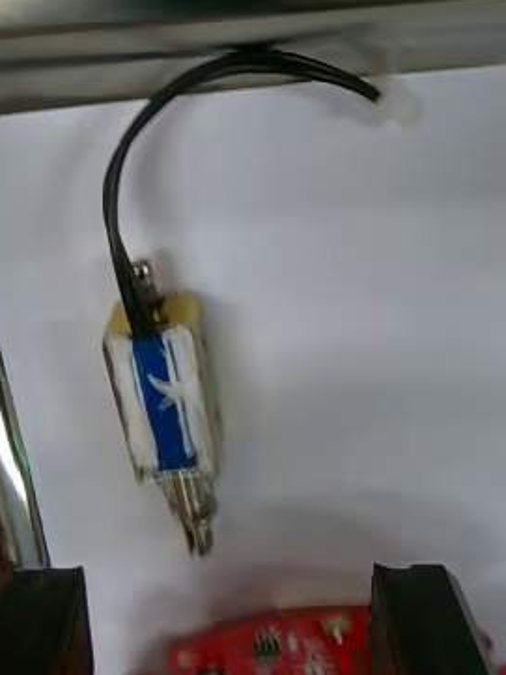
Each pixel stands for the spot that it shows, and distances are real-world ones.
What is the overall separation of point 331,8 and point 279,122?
0.114 ft

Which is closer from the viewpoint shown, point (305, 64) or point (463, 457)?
point (305, 64)

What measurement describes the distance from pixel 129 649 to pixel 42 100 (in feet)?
0.394

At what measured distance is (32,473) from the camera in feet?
0.480

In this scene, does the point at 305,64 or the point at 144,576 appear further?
the point at 144,576

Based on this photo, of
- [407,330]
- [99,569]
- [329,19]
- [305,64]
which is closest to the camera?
[329,19]

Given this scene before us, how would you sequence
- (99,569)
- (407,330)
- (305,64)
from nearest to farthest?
(305,64)
(407,330)
(99,569)

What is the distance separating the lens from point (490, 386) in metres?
0.145

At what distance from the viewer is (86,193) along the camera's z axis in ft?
0.398

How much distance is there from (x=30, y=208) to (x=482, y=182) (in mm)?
78

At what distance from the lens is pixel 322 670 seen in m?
0.157

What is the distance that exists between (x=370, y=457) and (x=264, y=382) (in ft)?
0.091

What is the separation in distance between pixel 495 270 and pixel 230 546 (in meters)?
0.077

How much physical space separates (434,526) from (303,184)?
80 millimetres

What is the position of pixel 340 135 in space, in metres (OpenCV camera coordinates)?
(0.015, -0.034, 0.121)

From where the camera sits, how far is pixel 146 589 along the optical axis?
0.162 m

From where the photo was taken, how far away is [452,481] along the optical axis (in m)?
0.155

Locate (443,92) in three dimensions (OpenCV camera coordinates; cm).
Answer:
(3.2, -4.1, 11.9)

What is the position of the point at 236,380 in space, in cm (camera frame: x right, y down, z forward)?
(-0.3, 0.8, 14.0)

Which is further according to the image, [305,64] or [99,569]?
[99,569]

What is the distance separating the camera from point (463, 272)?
0.134 m

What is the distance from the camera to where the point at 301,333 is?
13.7cm

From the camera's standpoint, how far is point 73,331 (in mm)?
133
